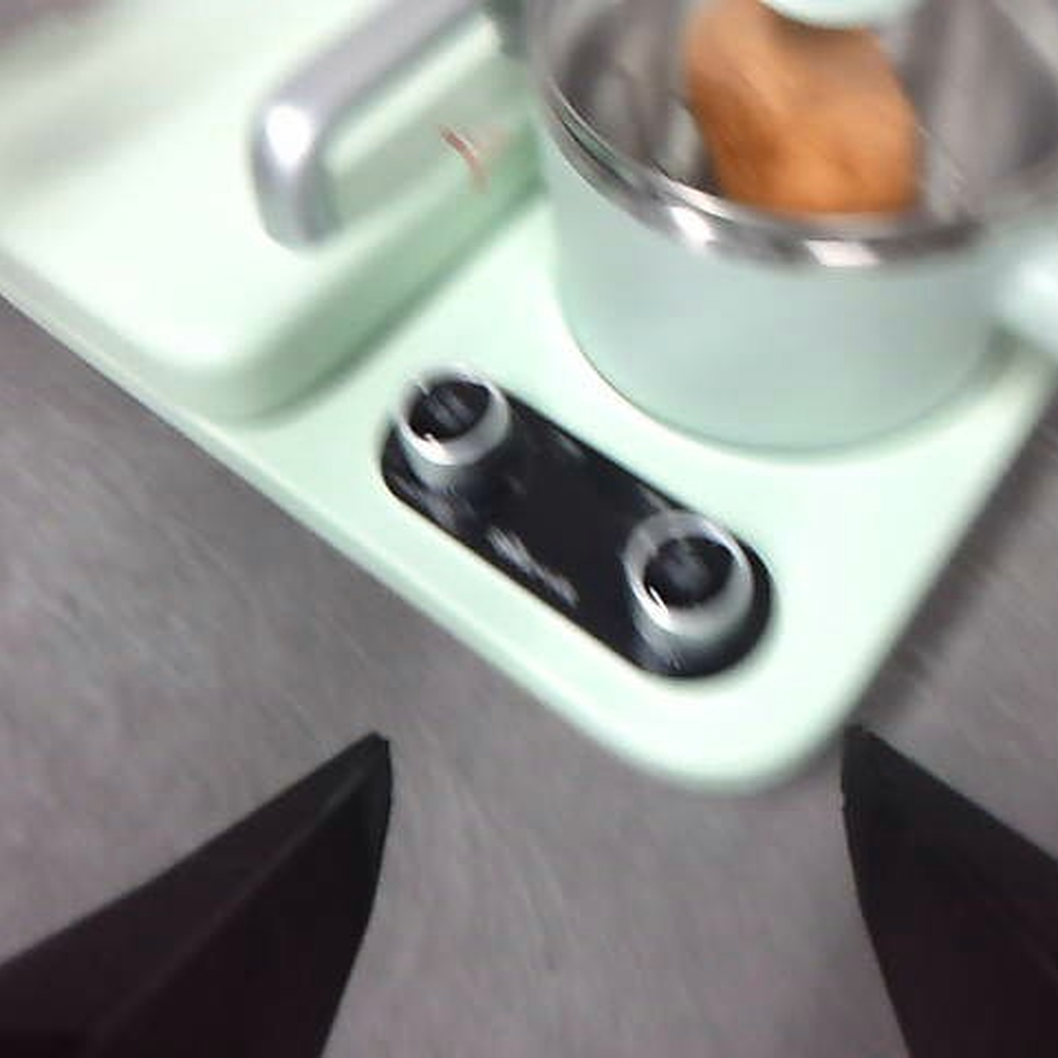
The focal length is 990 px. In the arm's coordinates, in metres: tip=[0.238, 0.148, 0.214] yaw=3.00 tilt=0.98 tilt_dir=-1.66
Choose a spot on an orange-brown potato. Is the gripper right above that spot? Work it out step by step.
Orange-brown potato: at (805, 115)
Spot straight below the gripper: (658, 1017)
Error right in the picture ≈ 0.046 m
Error up in the picture ≈ 0.199 m
Picture right, in the arm's axes = (cos(yaw), sin(yaw)) = (cos(3.00), sin(3.00)) = (-0.990, 0.141)
Picture up, in the arm's axes = (-sin(yaw), cos(yaw)) = (-0.141, -0.990)
Move = error right × picture right + error up × picture up = 0.046 × (-0.990, 0.141) + 0.199 × (-0.141, -0.990) = (-0.074, -0.191) m
Goal = tip + move = (0.238, 0.148) + (-0.074, -0.191) = (0.164, -0.043) m
Distance to move = √((-0.074)² + (-0.191)²) = 0.205 m
Lined up (within 0.02 m)? 0.205 ≥ 0.02, so no
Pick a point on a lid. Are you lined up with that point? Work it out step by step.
Lid: at (1021, 87)
Spot straight below the gripper: (658, 1017)
Error right in the picture ≈ 0.111 m
Error up in the picture ≈ 0.222 m
Picture right, in the arm's axes = (cos(yaw), sin(yaw)) = (cos(3.00), sin(3.00)) = (-0.990, 0.141)
Picture up, in the arm's axes = (-sin(yaw), cos(yaw)) = (-0.141, -0.990)
Move = error right × picture right + error up × picture up = 0.111 × (-0.990, 0.141) + 0.222 × (-0.141, -0.990) = (-0.141, -0.204) m
Goal = tip + move = (0.238, 0.148) + (-0.141, -0.204) = (0.097, -0.056) m
Distance to move = √((-0.141)² + (-0.204)²) = 0.248 m
Lined up (within 0.02 m)? 0.248 ≥ 0.02, so no
